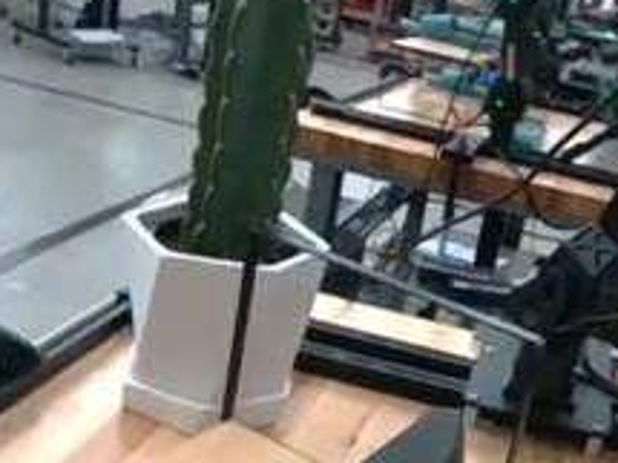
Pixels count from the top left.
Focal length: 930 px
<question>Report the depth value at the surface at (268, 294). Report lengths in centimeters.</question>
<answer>67.8</answer>
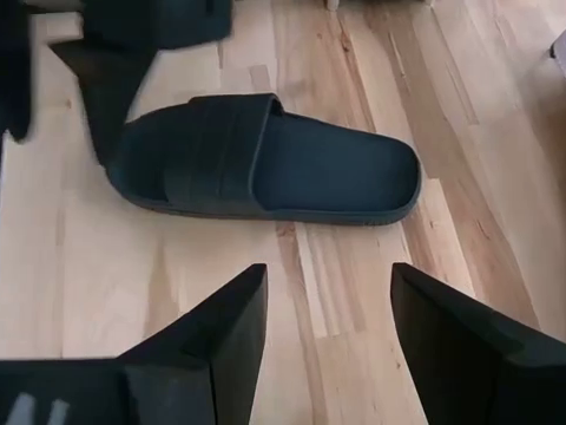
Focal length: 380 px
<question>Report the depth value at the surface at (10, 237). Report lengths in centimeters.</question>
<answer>29.6</answer>
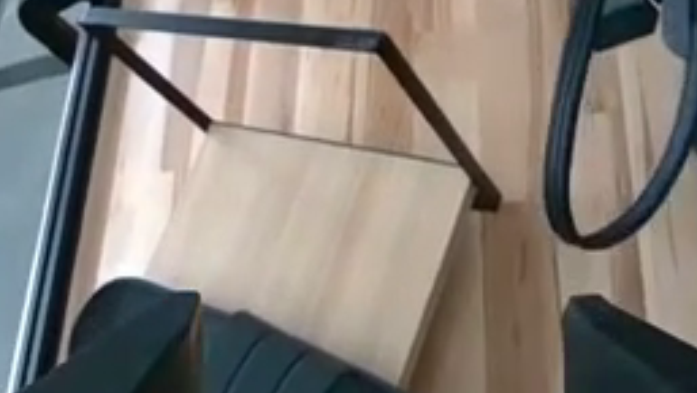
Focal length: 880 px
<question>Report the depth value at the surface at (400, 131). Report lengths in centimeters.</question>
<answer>59.5</answer>
